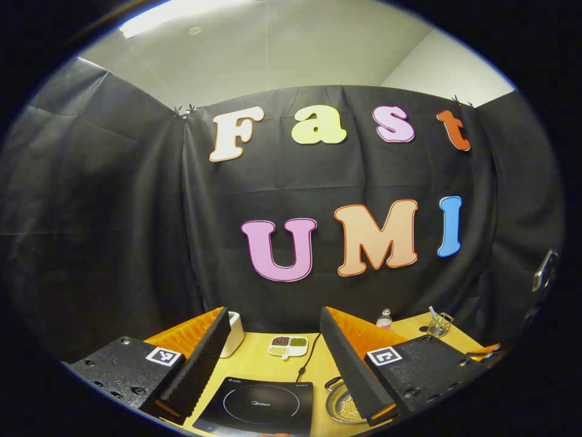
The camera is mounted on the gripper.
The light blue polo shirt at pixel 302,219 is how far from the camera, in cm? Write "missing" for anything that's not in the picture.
missing
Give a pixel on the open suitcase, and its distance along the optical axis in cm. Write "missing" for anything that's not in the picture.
missing
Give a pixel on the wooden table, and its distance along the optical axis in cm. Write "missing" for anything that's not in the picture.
264,364, 51.4 cm
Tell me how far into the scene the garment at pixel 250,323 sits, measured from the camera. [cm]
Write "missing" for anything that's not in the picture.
missing
